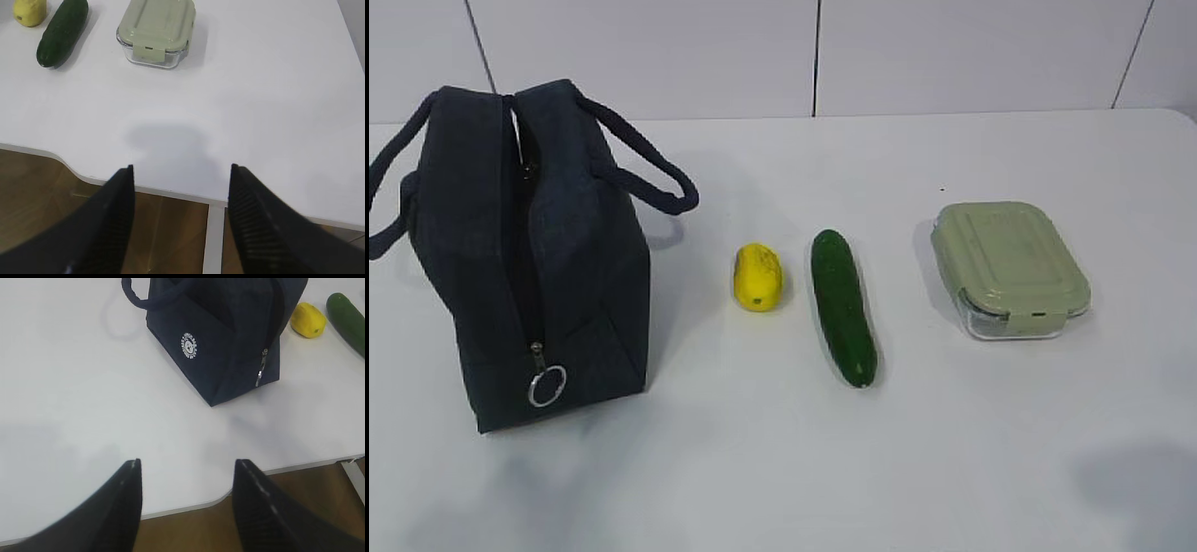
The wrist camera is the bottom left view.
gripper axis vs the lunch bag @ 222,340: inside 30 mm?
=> No.
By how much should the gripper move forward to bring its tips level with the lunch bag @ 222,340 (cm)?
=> 17.7
